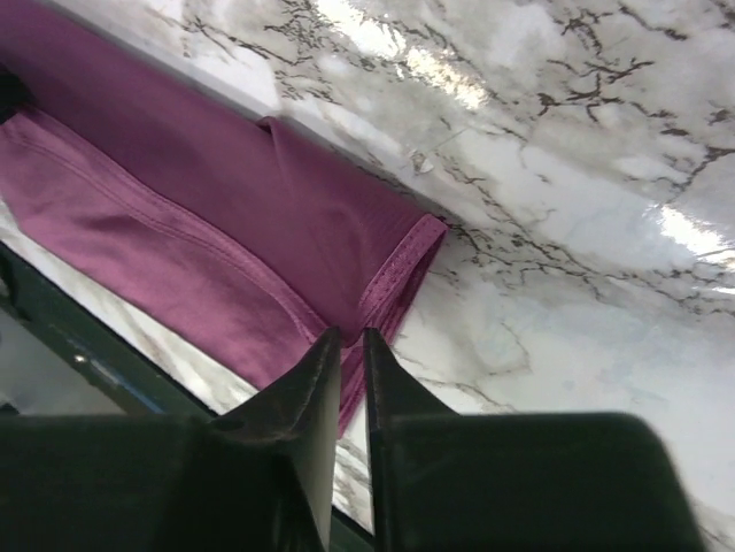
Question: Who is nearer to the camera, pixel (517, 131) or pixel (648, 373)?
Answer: pixel (517, 131)

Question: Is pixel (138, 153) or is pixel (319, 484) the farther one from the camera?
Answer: pixel (138, 153)

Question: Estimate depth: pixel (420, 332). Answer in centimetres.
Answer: 19.1 cm

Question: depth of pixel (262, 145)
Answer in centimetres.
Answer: 16.8 cm

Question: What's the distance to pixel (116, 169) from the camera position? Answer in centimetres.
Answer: 22.1 cm

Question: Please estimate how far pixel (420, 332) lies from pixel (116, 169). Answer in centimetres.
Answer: 16.8 cm

